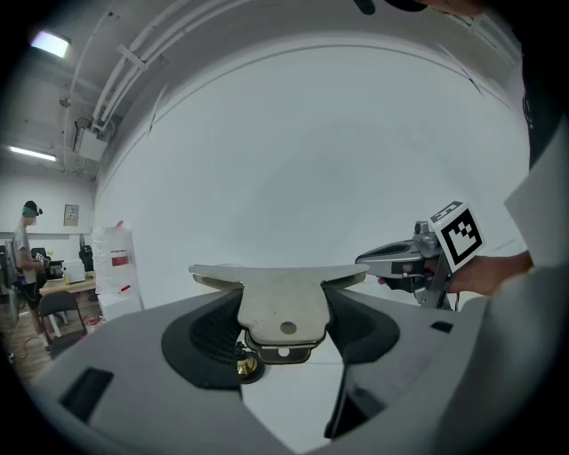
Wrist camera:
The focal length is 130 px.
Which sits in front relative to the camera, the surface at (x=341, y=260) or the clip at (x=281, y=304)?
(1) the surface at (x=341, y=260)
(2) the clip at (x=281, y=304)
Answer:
2
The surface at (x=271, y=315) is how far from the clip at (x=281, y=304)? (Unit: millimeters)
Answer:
9 mm
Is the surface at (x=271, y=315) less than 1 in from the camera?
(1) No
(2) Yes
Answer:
1
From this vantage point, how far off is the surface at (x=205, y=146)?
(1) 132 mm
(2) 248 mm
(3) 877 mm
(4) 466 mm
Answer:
4
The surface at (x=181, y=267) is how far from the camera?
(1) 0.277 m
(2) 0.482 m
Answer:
2
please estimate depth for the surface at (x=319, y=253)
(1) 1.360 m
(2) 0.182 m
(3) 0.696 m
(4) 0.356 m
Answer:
4
